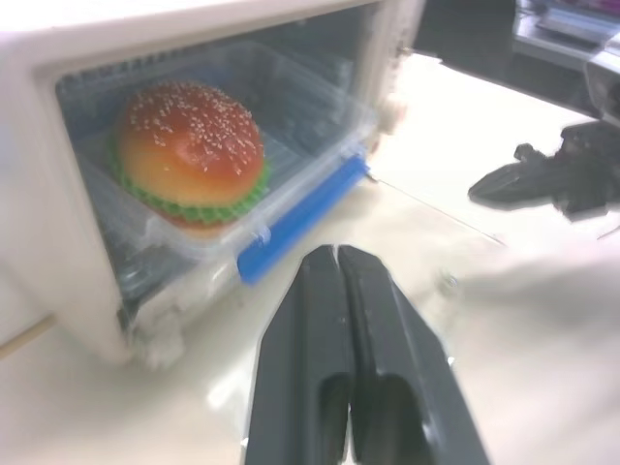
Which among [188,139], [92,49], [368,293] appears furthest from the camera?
[188,139]

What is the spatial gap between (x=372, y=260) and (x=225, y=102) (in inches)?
7.98

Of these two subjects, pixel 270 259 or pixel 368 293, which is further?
pixel 270 259

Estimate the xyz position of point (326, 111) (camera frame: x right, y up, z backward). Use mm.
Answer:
(15, 112, -350)

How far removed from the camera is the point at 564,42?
866mm

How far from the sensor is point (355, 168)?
12.78 inches

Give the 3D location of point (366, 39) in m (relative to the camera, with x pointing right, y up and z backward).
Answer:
(0.044, 0.152, -0.296)

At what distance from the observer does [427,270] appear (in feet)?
0.955

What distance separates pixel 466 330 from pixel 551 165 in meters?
0.130

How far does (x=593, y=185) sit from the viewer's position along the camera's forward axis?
9.93 inches

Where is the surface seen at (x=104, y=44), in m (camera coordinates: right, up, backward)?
(-0.061, 0.057, -0.112)

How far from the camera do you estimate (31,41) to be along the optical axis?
104mm

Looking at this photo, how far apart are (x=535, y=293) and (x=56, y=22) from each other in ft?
1.046

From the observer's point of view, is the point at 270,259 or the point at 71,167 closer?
the point at 71,167

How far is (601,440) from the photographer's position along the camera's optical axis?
212 millimetres

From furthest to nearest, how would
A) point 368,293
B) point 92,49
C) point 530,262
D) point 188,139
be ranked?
1. point 530,262
2. point 188,139
3. point 92,49
4. point 368,293

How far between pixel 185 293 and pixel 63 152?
10.5 cm

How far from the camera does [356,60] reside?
1.030ft

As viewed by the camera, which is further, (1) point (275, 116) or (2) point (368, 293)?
(1) point (275, 116)

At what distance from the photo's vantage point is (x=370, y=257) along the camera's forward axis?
0.084 m

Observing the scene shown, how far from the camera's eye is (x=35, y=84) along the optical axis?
107 millimetres

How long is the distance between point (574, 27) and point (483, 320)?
0.950m
